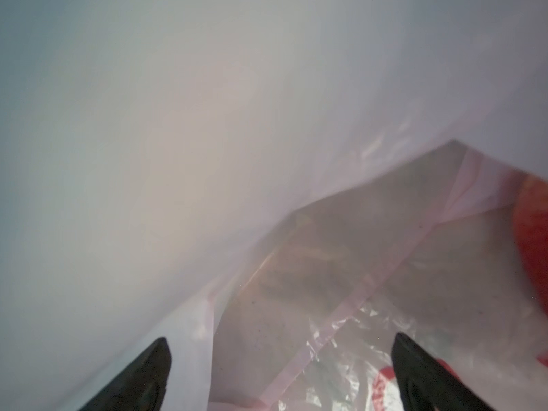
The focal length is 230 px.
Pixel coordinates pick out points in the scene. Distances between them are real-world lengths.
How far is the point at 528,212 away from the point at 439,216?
35 millimetres

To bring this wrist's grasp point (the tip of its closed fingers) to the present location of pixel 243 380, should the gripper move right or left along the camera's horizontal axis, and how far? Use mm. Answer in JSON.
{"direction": "left", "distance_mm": 25}

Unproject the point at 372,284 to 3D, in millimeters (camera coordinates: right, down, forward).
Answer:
(59, 45, 138)

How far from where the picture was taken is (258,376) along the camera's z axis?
0.171 m

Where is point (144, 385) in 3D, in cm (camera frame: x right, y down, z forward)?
(-4.2, 5.5, 7.4)

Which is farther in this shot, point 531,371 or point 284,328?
point 284,328

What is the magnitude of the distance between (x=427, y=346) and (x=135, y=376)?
0.451 feet

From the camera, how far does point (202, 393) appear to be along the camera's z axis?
0.196 m

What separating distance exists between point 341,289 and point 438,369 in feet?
0.250

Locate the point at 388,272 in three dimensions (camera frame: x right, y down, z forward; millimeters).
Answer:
(67, 37, 134)

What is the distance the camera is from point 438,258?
0.401 ft

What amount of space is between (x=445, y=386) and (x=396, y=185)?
0.315 feet

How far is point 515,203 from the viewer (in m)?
0.109

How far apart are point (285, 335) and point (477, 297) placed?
11.5cm

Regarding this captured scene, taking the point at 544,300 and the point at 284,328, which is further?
the point at 284,328

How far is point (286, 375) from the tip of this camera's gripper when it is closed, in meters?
0.091

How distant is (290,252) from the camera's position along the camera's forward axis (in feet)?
0.548

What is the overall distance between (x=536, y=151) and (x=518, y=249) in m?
0.044

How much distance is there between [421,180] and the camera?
0.130 meters

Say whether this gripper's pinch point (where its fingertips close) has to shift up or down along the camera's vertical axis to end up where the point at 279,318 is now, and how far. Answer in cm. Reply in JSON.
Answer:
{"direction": "down", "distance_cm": 2.3}

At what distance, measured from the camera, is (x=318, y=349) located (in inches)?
5.92

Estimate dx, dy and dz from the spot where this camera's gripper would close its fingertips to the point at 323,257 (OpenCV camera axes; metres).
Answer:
(0.033, -0.021, 0.062)

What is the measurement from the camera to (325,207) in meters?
0.156

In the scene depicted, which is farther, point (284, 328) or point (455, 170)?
point (284, 328)

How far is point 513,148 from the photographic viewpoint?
4.40 inches
